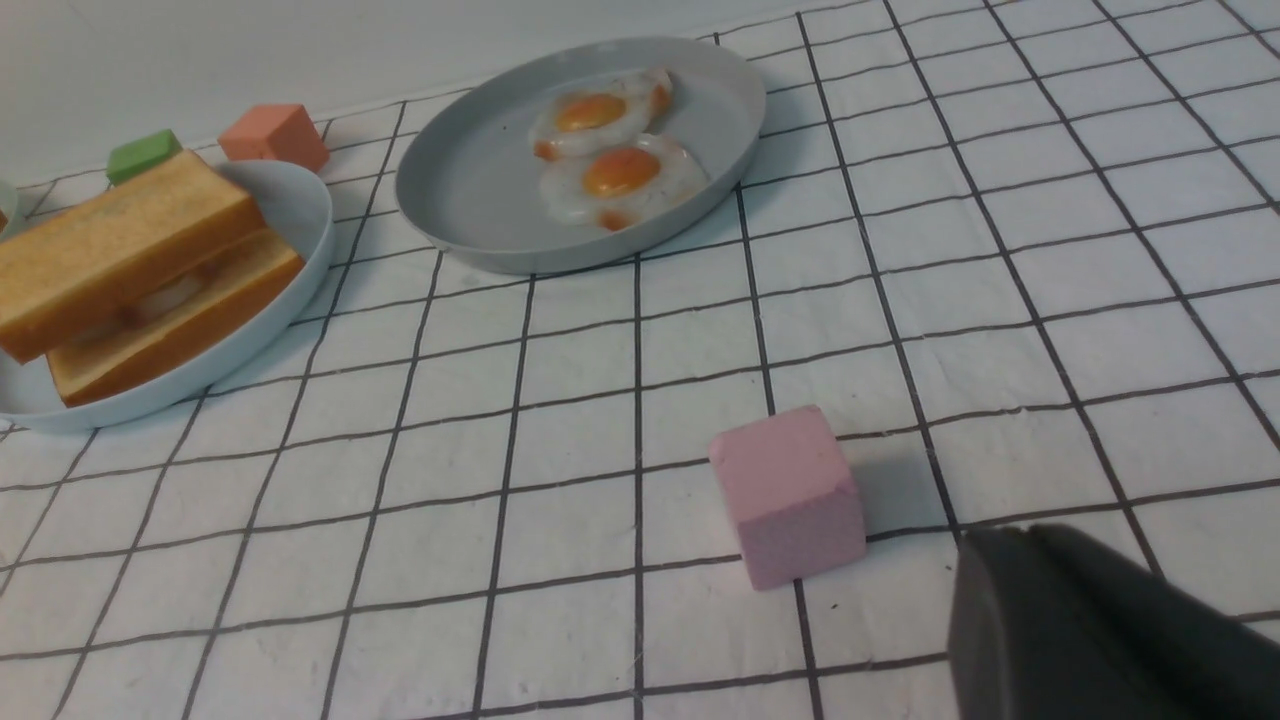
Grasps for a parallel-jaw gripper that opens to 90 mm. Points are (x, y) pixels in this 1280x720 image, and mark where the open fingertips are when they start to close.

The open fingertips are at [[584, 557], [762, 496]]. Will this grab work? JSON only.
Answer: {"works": false, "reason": "finger_hits_object"}

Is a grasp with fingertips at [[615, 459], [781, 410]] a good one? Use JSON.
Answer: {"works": false, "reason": "misses"}

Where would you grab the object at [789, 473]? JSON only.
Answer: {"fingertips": [[697, 544], [880, 487]]}

